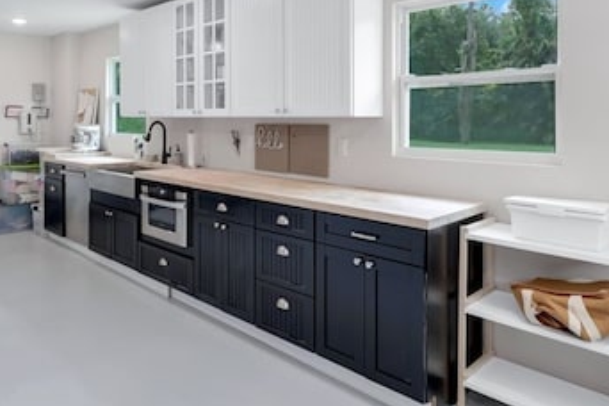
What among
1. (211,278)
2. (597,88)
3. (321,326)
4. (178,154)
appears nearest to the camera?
(597,88)

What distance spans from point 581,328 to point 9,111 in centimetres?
625

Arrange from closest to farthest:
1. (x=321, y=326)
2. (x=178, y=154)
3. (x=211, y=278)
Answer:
(x=321, y=326)
(x=211, y=278)
(x=178, y=154)

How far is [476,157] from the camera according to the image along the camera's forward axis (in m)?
2.85

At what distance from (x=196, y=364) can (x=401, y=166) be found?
163cm

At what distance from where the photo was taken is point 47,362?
2.84m

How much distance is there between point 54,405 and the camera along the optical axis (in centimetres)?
245

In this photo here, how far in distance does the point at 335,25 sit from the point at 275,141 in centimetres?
114

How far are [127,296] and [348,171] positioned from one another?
6.44 feet

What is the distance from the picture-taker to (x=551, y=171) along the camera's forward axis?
2.58 m

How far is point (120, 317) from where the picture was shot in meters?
3.50

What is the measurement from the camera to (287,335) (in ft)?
9.83

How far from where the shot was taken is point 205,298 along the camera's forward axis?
3.51 meters

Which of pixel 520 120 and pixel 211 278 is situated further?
pixel 211 278

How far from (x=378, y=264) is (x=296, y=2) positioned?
166cm

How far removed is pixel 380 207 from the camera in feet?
8.39

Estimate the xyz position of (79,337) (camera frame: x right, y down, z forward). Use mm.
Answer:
(-1405, 821, 3169)

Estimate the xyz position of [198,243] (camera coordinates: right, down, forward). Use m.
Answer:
(-0.74, 0.26, 3.50)

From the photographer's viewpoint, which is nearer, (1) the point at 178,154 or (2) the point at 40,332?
(2) the point at 40,332

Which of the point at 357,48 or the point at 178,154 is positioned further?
the point at 178,154

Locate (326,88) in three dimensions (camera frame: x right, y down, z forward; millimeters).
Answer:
(126, -691, 2988)

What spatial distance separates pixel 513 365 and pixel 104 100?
16.0ft

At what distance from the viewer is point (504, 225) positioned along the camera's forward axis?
2.67m
